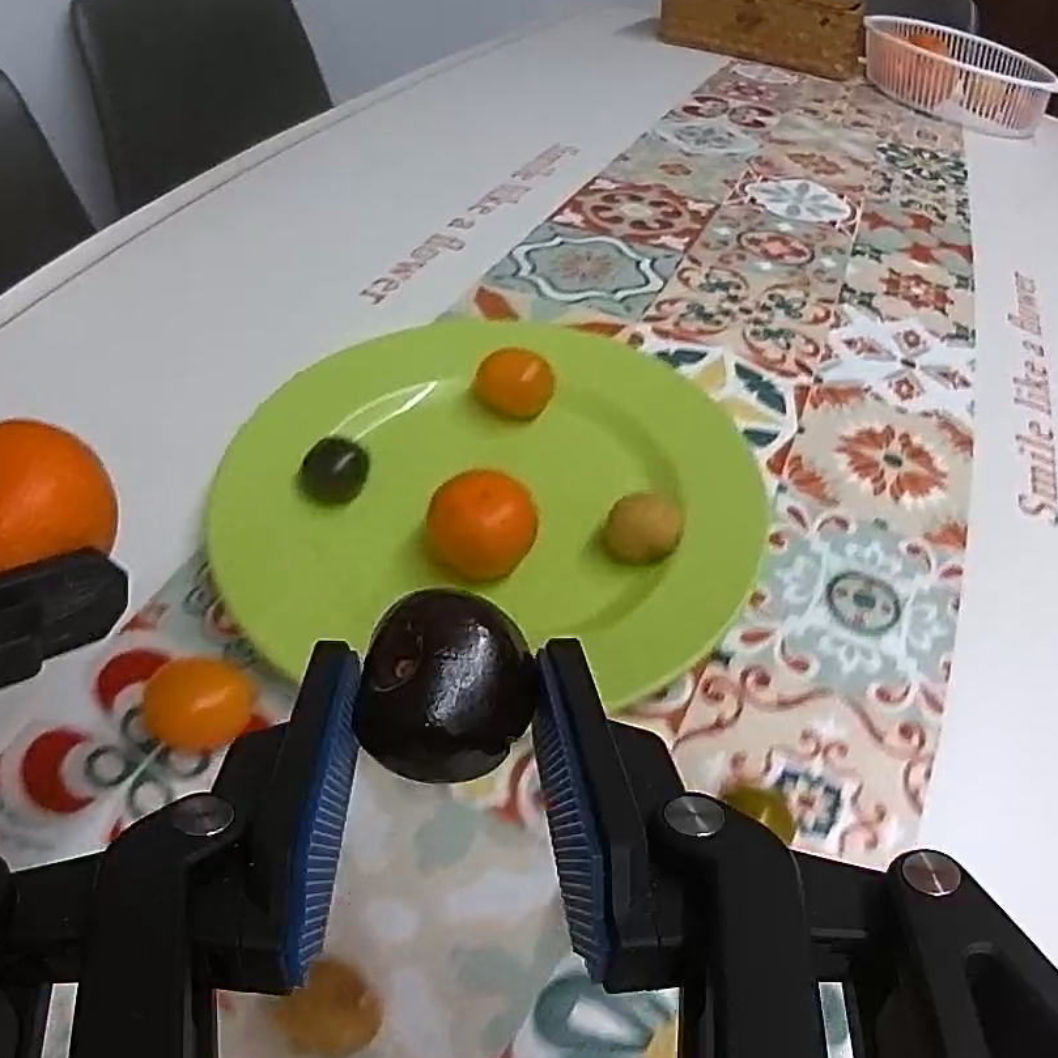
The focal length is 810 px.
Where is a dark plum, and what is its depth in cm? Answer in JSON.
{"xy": [449, 704], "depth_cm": 10.7}
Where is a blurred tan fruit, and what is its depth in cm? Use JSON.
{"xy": [324, 1011], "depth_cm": 16.8}
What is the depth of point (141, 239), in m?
0.549
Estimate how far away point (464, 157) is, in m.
0.622
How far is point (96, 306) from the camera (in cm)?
48.0
